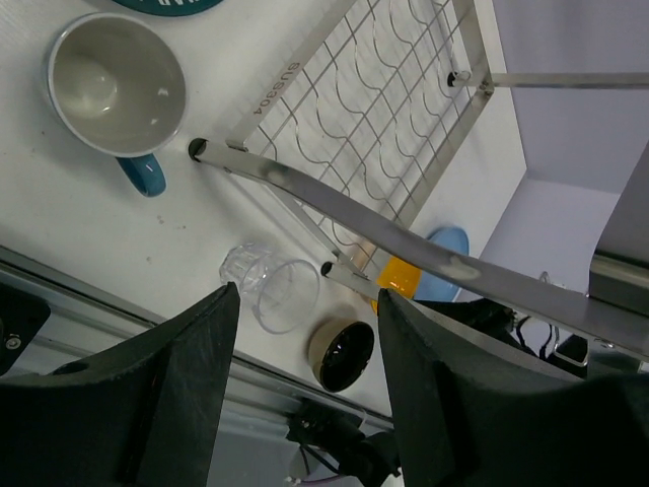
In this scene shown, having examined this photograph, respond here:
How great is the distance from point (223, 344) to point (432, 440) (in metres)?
0.075

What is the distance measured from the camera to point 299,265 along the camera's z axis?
0.539m

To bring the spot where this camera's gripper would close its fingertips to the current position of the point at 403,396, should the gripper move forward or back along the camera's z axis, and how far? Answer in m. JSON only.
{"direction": "back", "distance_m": 0.043}

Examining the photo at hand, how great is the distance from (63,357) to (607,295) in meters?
0.421

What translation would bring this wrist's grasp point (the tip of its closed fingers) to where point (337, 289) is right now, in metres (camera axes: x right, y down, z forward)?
(0.028, 0.049, 0.462)

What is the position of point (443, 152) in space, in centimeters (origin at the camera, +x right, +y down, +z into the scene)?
(19.0, -14.7, 62.3)

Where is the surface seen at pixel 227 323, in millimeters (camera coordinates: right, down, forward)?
(-32, 26, 133)

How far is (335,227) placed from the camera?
0.566 metres

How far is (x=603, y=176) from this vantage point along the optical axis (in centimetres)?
88.4

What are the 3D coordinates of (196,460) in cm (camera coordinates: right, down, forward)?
(-3.3, 5.6, 10.3)

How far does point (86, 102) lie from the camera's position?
308mm

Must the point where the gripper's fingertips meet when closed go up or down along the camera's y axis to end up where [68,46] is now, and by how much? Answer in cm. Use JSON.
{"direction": "up", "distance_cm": 16.2}

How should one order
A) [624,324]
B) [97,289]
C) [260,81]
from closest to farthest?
[624,324], [97,289], [260,81]

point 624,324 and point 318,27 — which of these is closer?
point 624,324

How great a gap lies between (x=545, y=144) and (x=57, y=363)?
0.992 metres

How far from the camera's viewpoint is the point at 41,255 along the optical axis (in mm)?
325

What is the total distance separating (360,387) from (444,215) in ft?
1.208

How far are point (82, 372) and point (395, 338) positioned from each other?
3.09 inches

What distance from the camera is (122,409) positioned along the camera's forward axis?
6.6cm

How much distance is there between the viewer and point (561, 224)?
945 millimetres

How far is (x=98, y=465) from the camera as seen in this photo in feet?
0.209

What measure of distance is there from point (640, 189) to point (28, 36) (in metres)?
0.388

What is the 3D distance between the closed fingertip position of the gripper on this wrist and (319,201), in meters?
0.149

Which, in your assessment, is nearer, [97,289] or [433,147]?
[97,289]

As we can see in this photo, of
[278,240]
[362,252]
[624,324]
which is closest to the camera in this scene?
[624,324]

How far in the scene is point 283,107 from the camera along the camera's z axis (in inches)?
17.50

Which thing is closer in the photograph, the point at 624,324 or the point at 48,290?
the point at 624,324
